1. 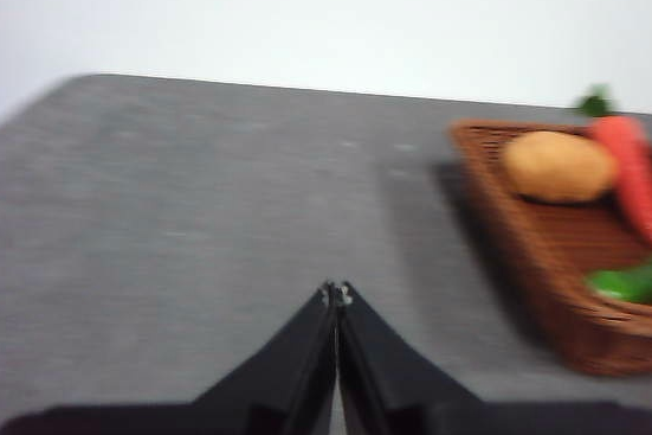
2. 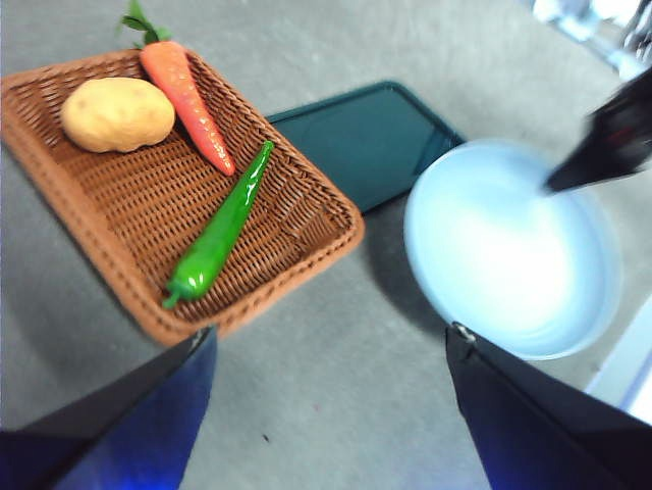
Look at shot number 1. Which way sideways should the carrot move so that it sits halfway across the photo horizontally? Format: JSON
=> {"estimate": "left"}
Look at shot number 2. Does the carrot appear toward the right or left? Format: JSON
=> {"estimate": "left"}
